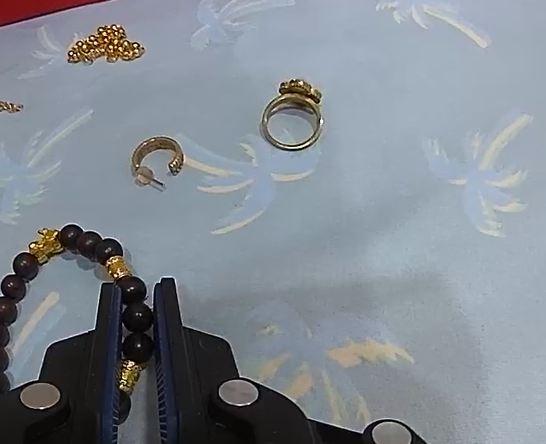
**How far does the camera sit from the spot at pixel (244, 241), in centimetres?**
The spot at pixel (244, 241) is at a depth of 14.4 cm.

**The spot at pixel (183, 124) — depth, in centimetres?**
The camera sees the spot at pixel (183, 124) at a depth of 17.3 cm.

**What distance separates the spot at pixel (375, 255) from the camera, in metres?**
The camera sees the spot at pixel (375, 255) at a depth of 0.138 m.

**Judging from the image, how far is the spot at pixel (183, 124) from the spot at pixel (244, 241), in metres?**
The distance of the spot at pixel (183, 124) from the spot at pixel (244, 241) is about 0.055 m.

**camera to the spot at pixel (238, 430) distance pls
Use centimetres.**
The range from the camera to the spot at pixel (238, 430) is 7.2 cm.

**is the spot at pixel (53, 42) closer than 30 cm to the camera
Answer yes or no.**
Yes.

